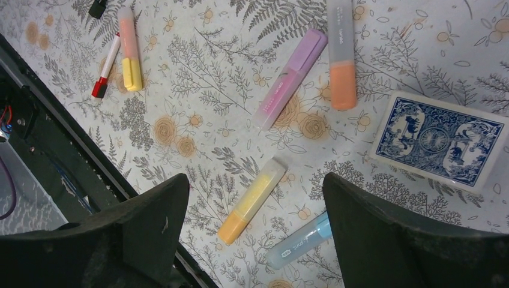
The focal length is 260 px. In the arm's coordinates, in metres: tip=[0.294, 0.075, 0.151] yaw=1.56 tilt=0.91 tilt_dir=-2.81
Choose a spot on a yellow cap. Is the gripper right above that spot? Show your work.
Yellow cap: at (131, 70)
Where the gripper would land: (310, 158)
Gap right in the picture: about -0.246 m
Gap up in the picture: about 0.118 m
Picture right, in the arm's axes = (cos(yaw), sin(yaw)) = (cos(1.56), sin(1.56)) = (0.011, 1.000)
Picture up, in the arm's axes = (-sin(yaw), cos(yaw)) = (-1.000, 0.011)
Move = gap right * picture right + gap up * picture up = -0.246 * (0.011, 1.000) + 0.118 * (-1.000, 0.011) = (-0.121, -0.245) m
Target = tip + move = (0.294, 0.075) + (-0.121, -0.245) = (0.173, -0.170) m
Distance to move = sqrt((-0.121)^2 + (-0.245)^2) = 0.273 m
Lined up (within 0.02 m)? 0.273 >= 0.02, so no
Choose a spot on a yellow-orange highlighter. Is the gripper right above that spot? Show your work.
Yellow-orange highlighter: at (340, 19)
Where the gripper would land: (310, 158)
Gap right in the picture: about 0.033 m
Gap up in the picture: about 0.136 m
Picture right, in the arm's axes = (cos(yaw), sin(yaw)) = (cos(1.56), sin(1.56)) = (0.011, 1.000)
Picture up, in the arm's axes = (-sin(yaw), cos(yaw)) = (-1.000, 0.011)
Move = gap right * picture right + gap up * picture up = 0.033 * (0.011, 1.000) + 0.136 * (-1.000, 0.011) = (-0.136, 0.034) m
Target = tip + move = (0.294, 0.075) + (-0.136, 0.034) = (0.158, 0.109) m
Distance to move = sqrt((-0.136)^2 + 0.034^2) = 0.140 m
Lined up (within 0.02 m)? 0.140 >= 0.02, so no
